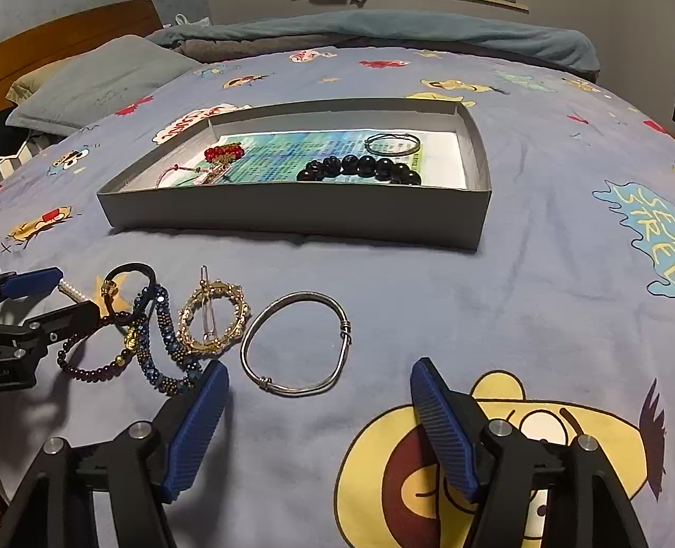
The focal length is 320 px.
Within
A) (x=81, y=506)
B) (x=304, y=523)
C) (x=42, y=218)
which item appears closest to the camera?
(x=81, y=506)

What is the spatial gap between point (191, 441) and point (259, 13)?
8.549 ft

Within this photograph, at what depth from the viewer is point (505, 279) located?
145 millimetres

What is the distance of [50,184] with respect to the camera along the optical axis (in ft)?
1.243

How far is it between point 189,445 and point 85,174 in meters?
0.502

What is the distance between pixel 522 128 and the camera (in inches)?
11.93

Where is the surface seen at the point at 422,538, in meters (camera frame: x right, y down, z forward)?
(0.032, 0.091, 0.081)

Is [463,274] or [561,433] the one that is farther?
[463,274]

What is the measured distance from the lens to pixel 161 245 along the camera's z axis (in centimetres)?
19.8

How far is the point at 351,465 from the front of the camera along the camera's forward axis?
0.330 feet

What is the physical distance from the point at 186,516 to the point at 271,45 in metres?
1.299

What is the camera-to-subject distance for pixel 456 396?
9.0 cm

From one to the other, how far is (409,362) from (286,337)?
0.053 m

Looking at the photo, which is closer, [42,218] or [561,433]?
[561,433]

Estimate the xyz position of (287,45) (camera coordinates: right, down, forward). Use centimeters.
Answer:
(-16.8, -84.0, 95.7)

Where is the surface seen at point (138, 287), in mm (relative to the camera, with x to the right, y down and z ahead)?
(-123, 8, 174)

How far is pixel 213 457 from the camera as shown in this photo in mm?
107

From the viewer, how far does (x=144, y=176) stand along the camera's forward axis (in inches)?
10.56

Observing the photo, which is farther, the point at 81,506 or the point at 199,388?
the point at 199,388

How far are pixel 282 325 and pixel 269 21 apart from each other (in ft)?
4.435

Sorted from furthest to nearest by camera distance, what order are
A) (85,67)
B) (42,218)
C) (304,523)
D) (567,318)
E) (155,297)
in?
1. (85,67)
2. (42,218)
3. (155,297)
4. (567,318)
5. (304,523)

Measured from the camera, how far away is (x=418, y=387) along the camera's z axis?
0.108 meters

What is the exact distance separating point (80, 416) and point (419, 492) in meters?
0.172
